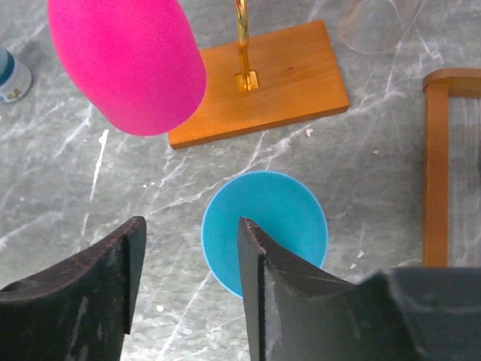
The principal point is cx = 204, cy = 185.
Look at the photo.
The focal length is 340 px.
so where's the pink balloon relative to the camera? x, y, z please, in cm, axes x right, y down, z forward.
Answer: [-3.8, -6.9, 16.0]
